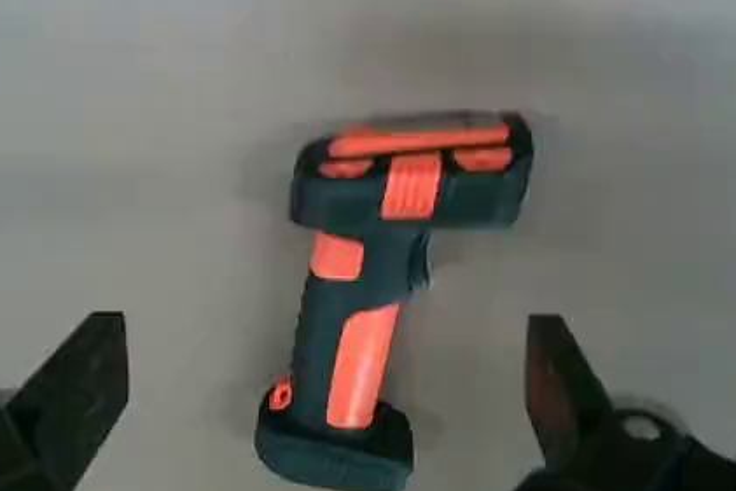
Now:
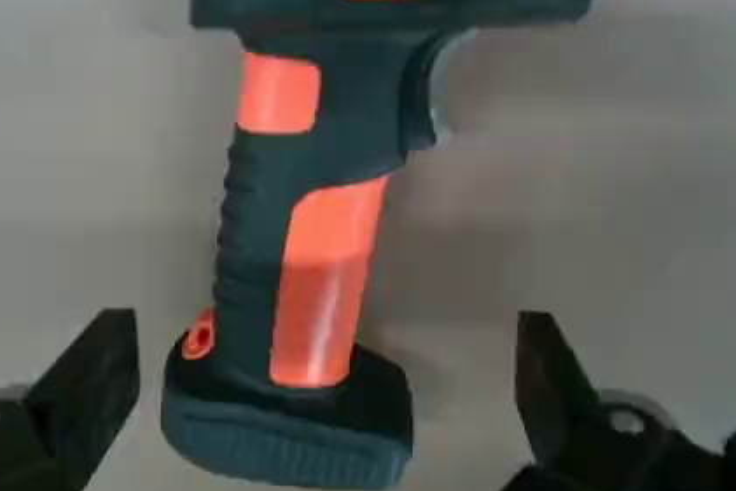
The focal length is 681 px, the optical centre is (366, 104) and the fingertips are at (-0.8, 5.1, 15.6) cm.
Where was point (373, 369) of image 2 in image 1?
[389, 417]
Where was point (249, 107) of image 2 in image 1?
[320, 263]
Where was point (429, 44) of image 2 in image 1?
[426, 230]
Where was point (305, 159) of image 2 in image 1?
[352, 294]
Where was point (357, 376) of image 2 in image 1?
[379, 422]
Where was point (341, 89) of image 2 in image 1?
[375, 256]
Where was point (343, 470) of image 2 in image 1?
[369, 481]
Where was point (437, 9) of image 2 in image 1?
[432, 226]
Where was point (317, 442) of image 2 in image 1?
[353, 463]
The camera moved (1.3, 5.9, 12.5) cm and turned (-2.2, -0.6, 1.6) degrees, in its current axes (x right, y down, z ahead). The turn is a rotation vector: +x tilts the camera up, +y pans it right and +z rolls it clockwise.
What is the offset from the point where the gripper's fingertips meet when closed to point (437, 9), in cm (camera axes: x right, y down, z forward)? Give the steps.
Same point in image 1: (432, 226)
Lens distortion: small
Without the rotation = (432, 226) rotated by (2.2, 0.6, -1.6) degrees = (442, 197)
Disparity in y = 197 − 9 = 188 px
Pixels from centre = 197 − 104 = 93 px
Depth = (focal length × move down − pixels from centre × move ahead) / disparity = (681 × 5.9 − 93 × 12.5) / 188 = (4017.9 − 1162.5) / 188 = 2855.4 / 188 = 15.2 cm
Right of the camera = (x − centre x) × depth / focal length = (437 − 366) × 15.2 / 681 = 1.6 cm
Down from the camera = (y − centre y) × depth / focal length = (9 − 104) × 15.2 / 681 = -2.1 cm
From the fingertips = (right, down, depth) − fingertips = (1.6, -2.1, 15.2) − (-0.8, 5.1, 15.6) = (2.4, -7.2, -0.4) cm
Is that point where the fingertips would close? no
